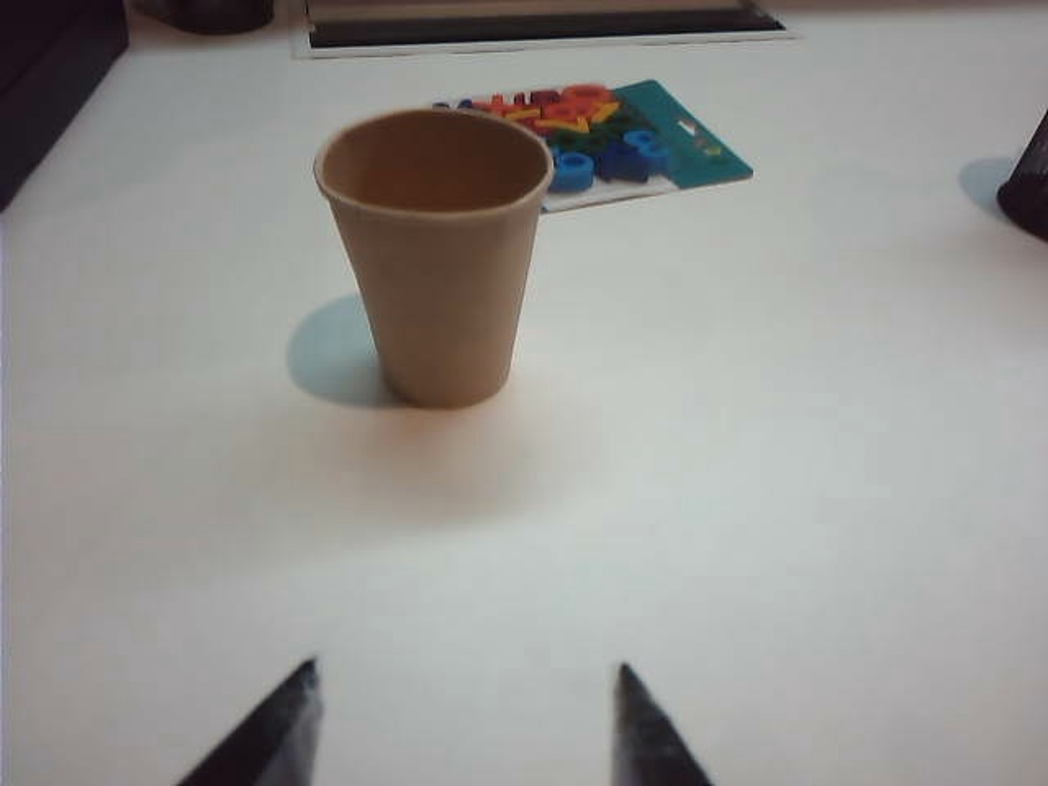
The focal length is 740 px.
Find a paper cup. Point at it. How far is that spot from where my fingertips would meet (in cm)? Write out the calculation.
Where the fingertips would meet: pixel (465, 693), depth ~ 9.5 cm
Paper cup: pixel (434, 192), depth ~ 28.3 cm
Forward = object depth - fingertip depth = 28.3 - 9.5 = 18.8 cm
Right of the fingertips ~ -3.0 cm
Down from the fingertips ~ -11.5 cm
Total distance = sqrt(forward**2 + right**2 + down**2) = sqrt(18.8**2 + (-3.0)**2 + (-11.5)**2) = 22.2 cm
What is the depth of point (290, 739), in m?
0.083
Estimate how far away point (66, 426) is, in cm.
27.4
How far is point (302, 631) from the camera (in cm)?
22.3
